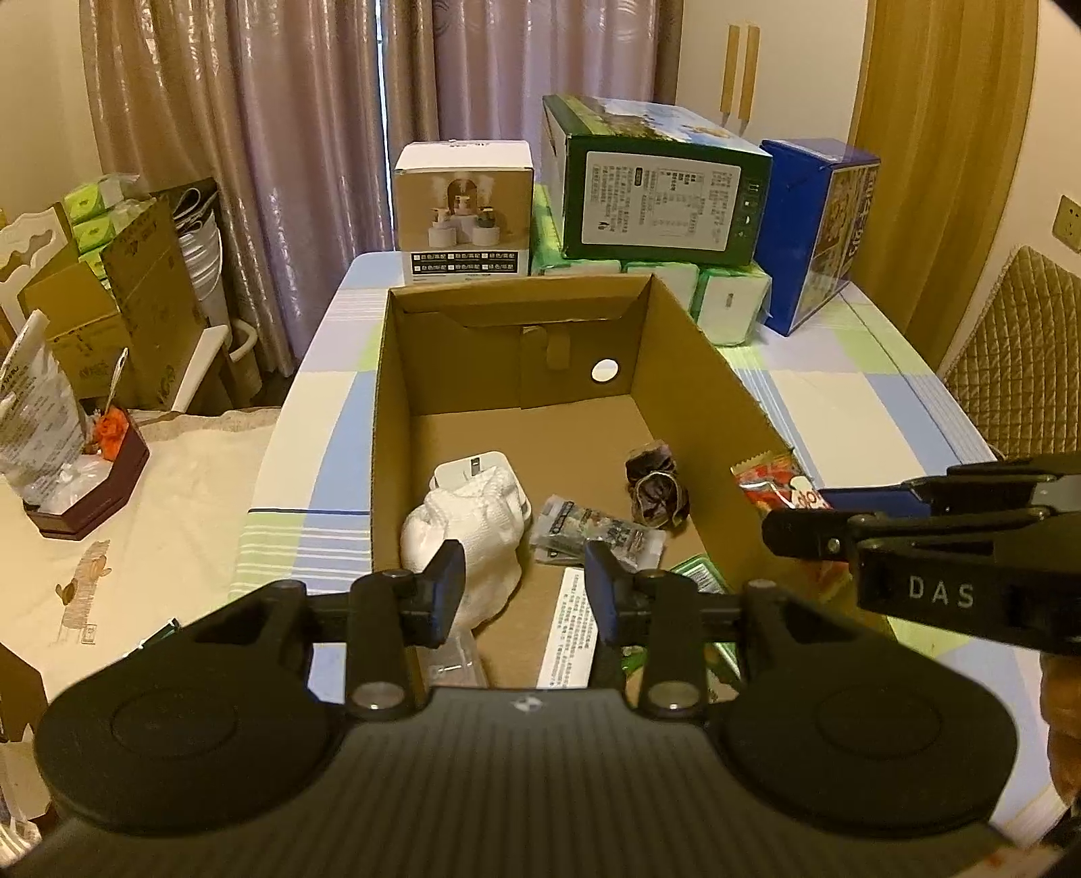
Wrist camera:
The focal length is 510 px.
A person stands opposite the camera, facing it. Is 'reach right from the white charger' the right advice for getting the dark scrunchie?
No

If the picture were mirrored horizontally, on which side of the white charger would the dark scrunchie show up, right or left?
Left

